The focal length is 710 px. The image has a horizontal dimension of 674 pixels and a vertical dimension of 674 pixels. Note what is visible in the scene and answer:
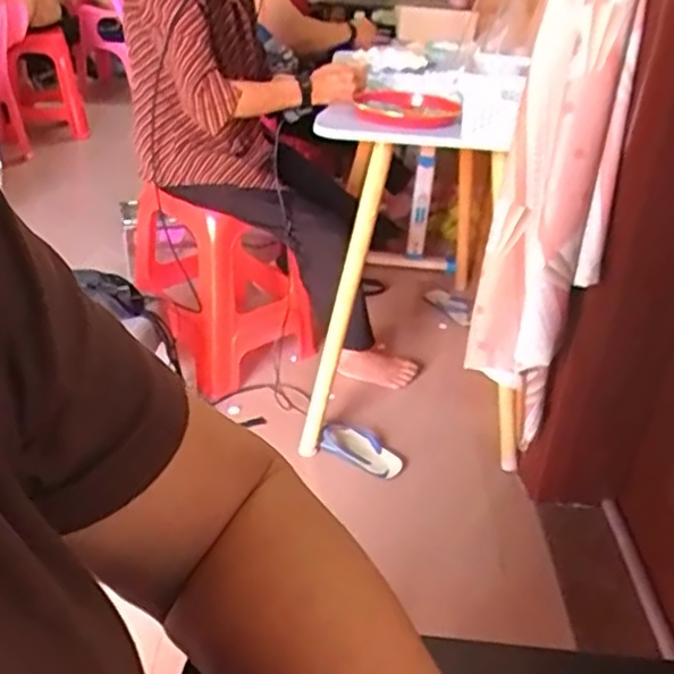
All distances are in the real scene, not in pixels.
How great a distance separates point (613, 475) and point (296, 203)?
901 mm

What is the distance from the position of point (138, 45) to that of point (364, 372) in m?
0.921

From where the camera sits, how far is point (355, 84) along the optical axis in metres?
1.432

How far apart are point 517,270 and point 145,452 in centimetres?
106.2

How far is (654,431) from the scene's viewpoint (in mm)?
1448

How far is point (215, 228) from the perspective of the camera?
159.4cm

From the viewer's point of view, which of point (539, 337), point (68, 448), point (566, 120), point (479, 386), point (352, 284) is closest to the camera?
point (68, 448)

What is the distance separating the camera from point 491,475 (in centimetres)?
170.8

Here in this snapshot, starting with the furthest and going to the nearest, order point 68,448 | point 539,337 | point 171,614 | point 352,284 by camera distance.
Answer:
1. point 352,284
2. point 539,337
3. point 171,614
4. point 68,448

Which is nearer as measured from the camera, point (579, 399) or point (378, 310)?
point (579, 399)

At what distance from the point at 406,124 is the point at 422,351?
0.897 meters

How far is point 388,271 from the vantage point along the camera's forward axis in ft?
8.112

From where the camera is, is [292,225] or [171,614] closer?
[171,614]

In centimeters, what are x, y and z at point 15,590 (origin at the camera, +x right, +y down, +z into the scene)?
(-8.9, 7.0, 19.6)

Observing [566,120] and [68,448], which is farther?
[566,120]

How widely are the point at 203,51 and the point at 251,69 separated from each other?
0.200 metres

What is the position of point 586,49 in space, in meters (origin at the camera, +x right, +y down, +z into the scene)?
(0.373, -0.430, 1.061)

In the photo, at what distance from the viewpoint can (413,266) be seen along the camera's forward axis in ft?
8.505

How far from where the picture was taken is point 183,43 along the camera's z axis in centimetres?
134.0

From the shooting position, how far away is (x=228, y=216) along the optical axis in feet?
5.157

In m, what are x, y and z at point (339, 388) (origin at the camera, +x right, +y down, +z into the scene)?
(0.008, 0.152, 2.087)

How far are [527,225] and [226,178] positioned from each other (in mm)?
644

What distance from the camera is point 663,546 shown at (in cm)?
143.5
